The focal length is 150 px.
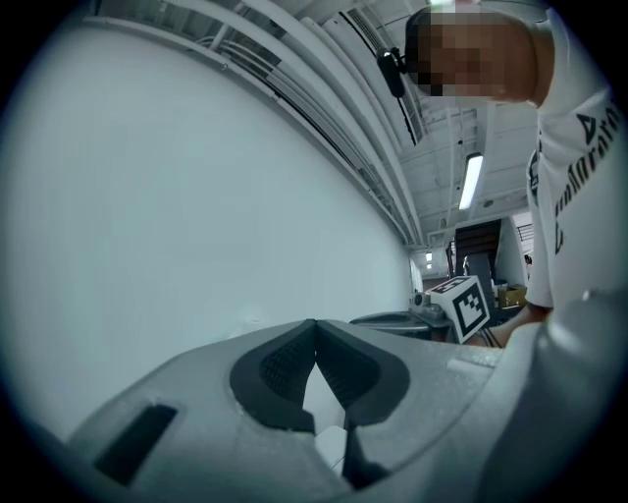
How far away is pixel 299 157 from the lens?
906mm

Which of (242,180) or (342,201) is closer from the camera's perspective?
(242,180)

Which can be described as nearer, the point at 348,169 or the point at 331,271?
the point at 331,271

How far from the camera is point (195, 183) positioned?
1.412 ft

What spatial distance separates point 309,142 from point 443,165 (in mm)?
1733

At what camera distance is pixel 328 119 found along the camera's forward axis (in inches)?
37.17

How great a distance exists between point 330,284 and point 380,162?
1.198 meters

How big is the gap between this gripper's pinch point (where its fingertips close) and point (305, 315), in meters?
0.667

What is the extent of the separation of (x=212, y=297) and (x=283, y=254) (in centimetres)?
34.8

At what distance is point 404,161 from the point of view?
1.486 m

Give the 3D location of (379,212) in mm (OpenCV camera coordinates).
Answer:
(949, -548, 2028)

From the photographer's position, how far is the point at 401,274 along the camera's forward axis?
2.552 meters

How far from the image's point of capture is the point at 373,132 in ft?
3.119

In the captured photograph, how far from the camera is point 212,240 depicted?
1.511 feet

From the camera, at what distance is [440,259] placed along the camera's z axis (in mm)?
3683

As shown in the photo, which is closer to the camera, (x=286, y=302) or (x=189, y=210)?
(x=189, y=210)

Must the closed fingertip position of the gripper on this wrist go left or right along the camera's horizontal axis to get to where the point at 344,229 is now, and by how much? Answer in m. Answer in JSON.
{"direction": "right", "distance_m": 0.238}

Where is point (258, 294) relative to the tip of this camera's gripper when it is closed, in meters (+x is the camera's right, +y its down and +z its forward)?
(-0.229, 0.122, 0.445)

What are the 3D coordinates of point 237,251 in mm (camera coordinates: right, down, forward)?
(-289, 7, 525)

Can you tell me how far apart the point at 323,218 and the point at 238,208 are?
558 mm

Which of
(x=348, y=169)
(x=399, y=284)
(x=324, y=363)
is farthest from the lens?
(x=399, y=284)

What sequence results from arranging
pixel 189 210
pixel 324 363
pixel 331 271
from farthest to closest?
pixel 331 271 → pixel 189 210 → pixel 324 363

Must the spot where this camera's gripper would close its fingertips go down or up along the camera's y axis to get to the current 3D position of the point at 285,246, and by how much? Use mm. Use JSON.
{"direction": "up", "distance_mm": 73}

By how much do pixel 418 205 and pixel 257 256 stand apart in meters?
2.751

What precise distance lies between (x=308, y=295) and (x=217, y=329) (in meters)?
0.454

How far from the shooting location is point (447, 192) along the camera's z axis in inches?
69.94

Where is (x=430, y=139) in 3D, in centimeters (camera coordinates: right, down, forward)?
(125.7, -119.6, 113.5)
